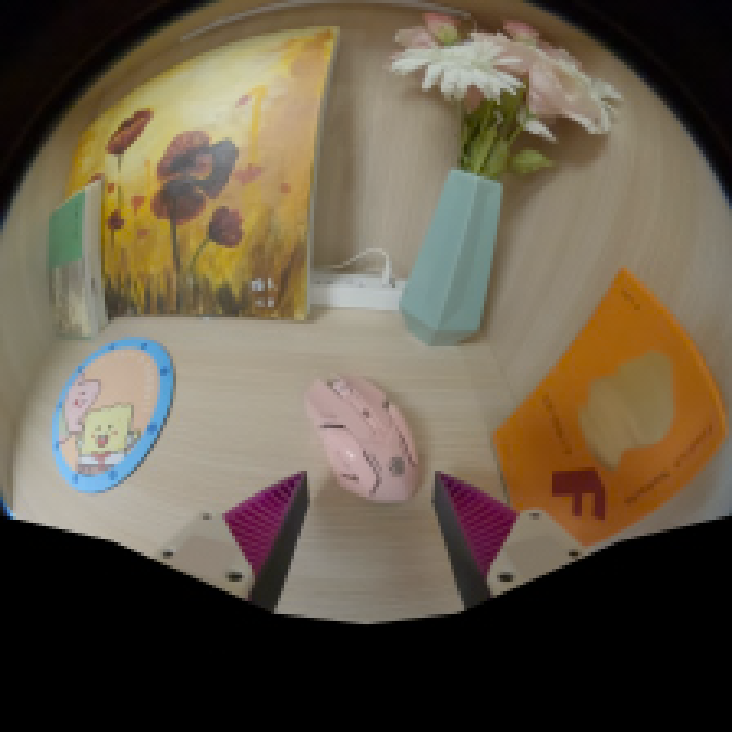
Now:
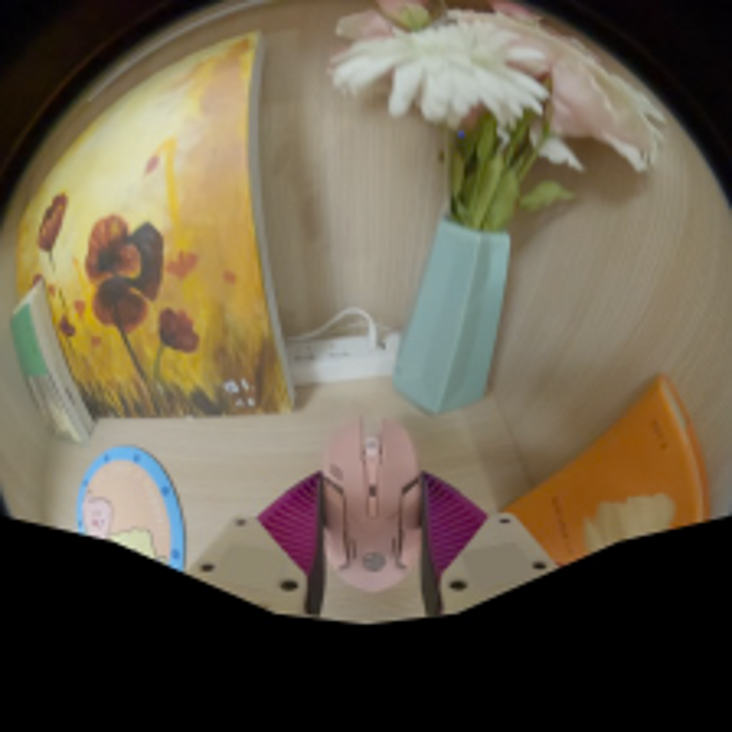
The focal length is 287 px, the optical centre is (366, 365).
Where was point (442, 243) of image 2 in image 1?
[451, 182]
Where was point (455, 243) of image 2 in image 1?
[460, 182]
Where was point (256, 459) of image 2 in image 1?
[263, 352]
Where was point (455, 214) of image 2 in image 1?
[461, 163]
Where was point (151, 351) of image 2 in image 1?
[195, 243]
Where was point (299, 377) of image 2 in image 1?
[316, 297]
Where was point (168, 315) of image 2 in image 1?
[222, 212]
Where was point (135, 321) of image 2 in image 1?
[189, 216]
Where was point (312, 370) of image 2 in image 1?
[329, 293]
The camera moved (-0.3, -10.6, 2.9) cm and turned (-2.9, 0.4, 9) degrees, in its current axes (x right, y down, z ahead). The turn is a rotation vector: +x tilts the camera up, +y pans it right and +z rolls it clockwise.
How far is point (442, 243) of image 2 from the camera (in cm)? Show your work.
In image 1: (451, 182)
Lens distortion: too large to triangulate
Depth by eye ~ 17.9 cm
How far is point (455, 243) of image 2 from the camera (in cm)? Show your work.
In image 1: (460, 182)
Lens distortion: too large to triangulate
Depth by eye ~ 17.2 cm
